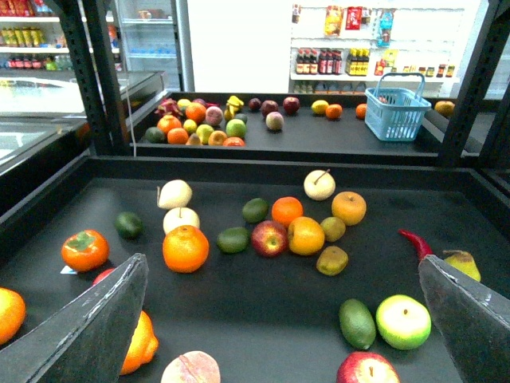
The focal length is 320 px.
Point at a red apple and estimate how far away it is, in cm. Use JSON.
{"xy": [270, 238], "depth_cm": 67.7}
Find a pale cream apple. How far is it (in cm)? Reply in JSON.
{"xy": [181, 219], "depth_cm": 71.9}
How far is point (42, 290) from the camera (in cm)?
62.3
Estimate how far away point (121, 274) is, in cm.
8.6
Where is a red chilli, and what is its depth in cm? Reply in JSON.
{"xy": [418, 243], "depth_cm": 71.7}
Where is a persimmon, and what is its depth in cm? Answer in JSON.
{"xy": [84, 250], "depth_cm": 62.7}
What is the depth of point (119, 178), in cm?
100.4
